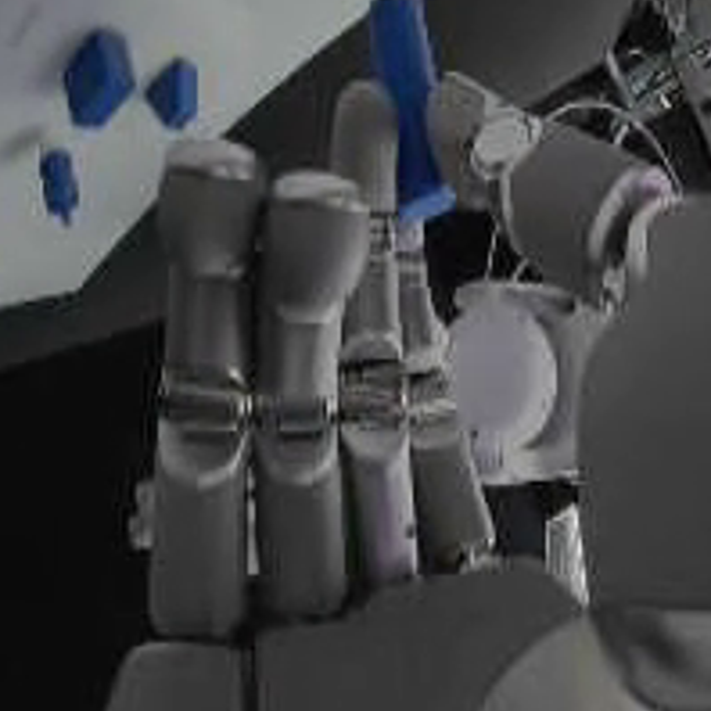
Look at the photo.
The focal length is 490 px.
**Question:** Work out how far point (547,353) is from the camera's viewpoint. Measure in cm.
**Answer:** I'd say 27.1 centimetres.

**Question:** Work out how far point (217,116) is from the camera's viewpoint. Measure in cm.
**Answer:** I'd say 23.2 centimetres.

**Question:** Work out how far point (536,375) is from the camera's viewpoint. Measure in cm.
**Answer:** I'd say 26.7 centimetres.

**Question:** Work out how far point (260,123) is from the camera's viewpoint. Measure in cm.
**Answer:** I'd say 27.0 centimetres.

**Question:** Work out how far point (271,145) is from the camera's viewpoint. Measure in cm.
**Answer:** I'd say 30.5 centimetres.

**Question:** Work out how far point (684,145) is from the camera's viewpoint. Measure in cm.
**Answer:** I'd say 97.2 centimetres.

